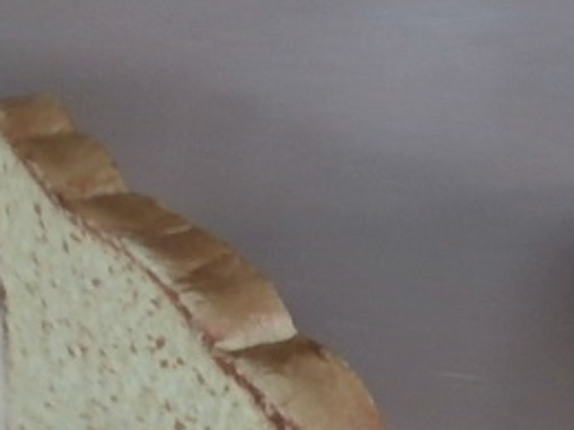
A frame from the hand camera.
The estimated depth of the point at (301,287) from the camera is 330 mm.
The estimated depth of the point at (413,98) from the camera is 322 mm.
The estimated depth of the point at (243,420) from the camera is 157 mm.
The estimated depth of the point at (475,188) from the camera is 330 mm.
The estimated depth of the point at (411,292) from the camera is 334 mm.
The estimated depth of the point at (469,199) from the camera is 331 mm.
